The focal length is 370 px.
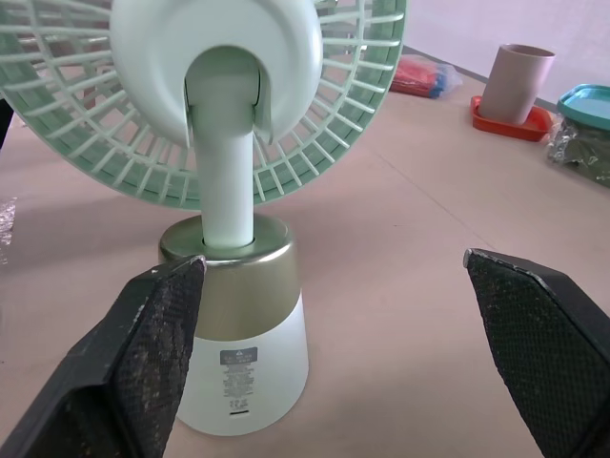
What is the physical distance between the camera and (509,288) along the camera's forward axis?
0.080 meters

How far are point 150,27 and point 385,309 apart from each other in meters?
0.212

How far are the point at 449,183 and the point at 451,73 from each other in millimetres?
390

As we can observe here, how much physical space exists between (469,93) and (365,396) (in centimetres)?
60.4

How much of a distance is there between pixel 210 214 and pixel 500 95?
50.5 centimetres

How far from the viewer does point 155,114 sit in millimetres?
85

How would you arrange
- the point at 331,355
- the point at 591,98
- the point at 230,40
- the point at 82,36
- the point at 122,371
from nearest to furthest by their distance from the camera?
1. the point at 122,371
2. the point at 230,40
3. the point at 82,36
4. the point at 331,355
5. the point at 591,98

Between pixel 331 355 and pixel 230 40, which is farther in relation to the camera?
pixel 331 355

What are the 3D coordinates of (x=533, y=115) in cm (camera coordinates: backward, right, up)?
(-53.5, 32.3, 16.6)

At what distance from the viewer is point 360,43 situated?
0.146m

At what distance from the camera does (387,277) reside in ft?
0.894

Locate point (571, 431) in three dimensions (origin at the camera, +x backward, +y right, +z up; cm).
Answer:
(-6.3, 4.5, -3.4)

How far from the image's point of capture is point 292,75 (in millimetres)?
89

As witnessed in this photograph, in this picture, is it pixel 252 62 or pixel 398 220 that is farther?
pixel 398 220

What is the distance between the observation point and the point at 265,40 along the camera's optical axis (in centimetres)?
8.3

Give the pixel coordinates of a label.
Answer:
(238,372)

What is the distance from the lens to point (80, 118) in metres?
0.135

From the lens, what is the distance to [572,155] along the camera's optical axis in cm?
42.0
